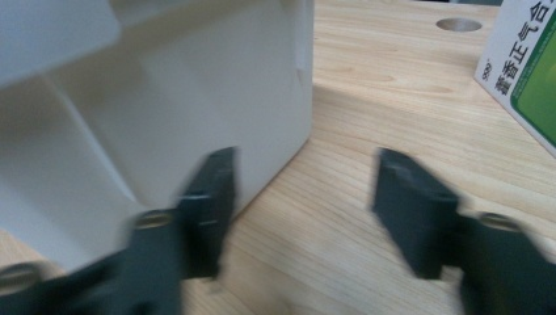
Prompt: What's the depth to the surface at (325, 152)? Reply in plain English.
Response: The estimated depth of the surface at (325, 152) from the camera is 0.201 meters.

Prompt: How far away does the surface at (199, 205) sit from the point where this was shot? Reply in plain English.
Response: The surface at (199, 205) appears at a camera distance of 0.069 meters.

Prompt: Compute the depth of the surface at (214, 227) in camera coordinates. Reply in plain English.
Response: Relative to the camera, the surface at (214, 227) sits at a depth of 0.071 meters.

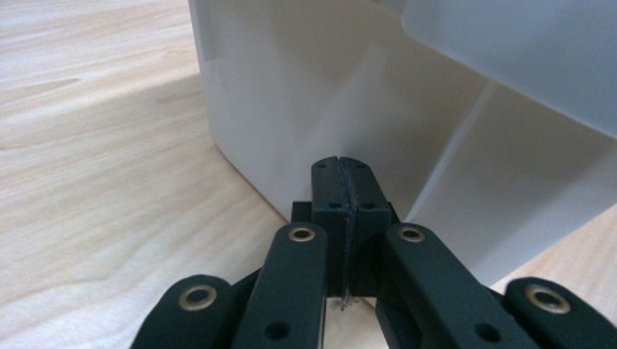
Prompt: What's the depth to the surface at (414, 183)? Reply in plain English.
Response: The estimated depth of the surface at (414, 183) from the camera is 0.088 meters.

Prompt: How far away does the surface at (200, 16) sit from the point where this was shot? Reply in plain English.
Response: The surface at (200, 16) appears at a camera distance of 0.134 meters.

Prompt: Compute the depth of the surface at (178, 223) in camera coordinates. Reply in plain English.
Response: Relative to the camera, the surface at (178, 223) sits at a depth of 0.159 meters.

